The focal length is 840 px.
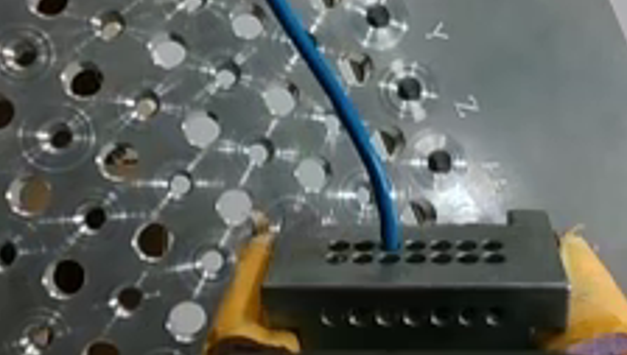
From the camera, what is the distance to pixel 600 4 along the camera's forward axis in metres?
0.218

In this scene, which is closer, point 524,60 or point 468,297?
point 468,297

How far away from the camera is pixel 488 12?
0.700 feet

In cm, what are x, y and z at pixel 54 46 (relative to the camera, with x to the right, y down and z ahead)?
(-5.8, -3.0, 19.9)

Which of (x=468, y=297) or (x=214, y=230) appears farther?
(x=214, y=230)

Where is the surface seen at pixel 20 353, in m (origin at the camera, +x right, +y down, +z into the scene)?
(-0.063, 0.038, 0.193)

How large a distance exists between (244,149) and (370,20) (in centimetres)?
4.5

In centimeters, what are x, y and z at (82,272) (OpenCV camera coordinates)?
(-5.1, 2.1, 19.7)

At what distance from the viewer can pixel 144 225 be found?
19.9cm

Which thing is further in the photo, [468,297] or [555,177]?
[555,177]

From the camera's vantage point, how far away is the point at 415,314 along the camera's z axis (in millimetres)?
104

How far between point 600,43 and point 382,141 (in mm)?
66

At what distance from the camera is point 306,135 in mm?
205

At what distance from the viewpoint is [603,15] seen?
218mm

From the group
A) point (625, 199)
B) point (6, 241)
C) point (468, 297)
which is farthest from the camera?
point (625, 199)

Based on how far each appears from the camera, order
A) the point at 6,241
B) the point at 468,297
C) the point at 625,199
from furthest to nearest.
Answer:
1. the point at 625,199
2. the point at 6,241
3. the point at 468,297

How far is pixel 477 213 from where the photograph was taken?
20.9 centimetres

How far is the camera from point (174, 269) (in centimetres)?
19.9

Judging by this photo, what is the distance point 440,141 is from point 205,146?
0.189 feet

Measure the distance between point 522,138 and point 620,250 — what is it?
0.129 ft

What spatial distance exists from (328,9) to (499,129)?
0.174 ft

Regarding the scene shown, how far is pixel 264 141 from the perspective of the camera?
0.667 feet
